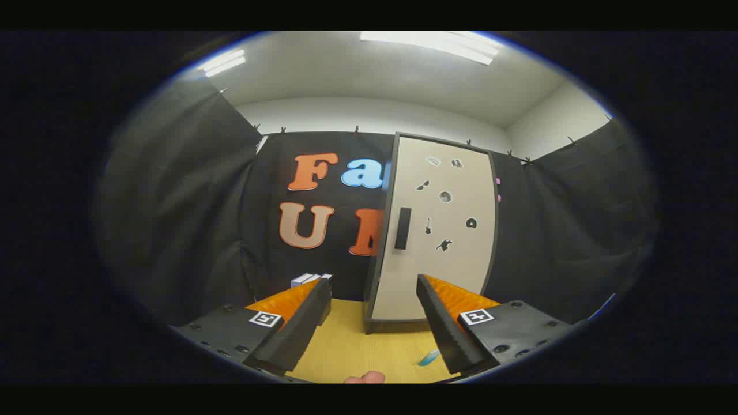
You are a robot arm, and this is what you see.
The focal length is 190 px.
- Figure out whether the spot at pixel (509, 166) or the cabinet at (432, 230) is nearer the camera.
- the cabinet at (432, 230)
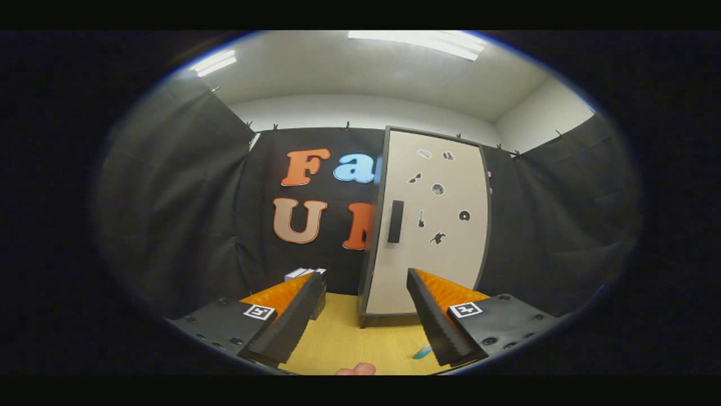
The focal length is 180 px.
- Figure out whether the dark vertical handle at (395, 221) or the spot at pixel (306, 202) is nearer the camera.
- the dark vertical handle at (395, 221)
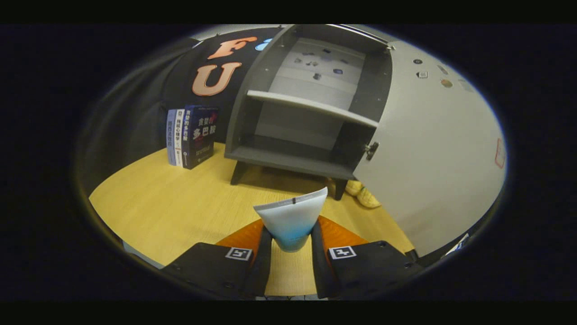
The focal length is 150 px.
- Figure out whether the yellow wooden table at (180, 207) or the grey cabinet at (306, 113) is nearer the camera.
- the yellow wooden table
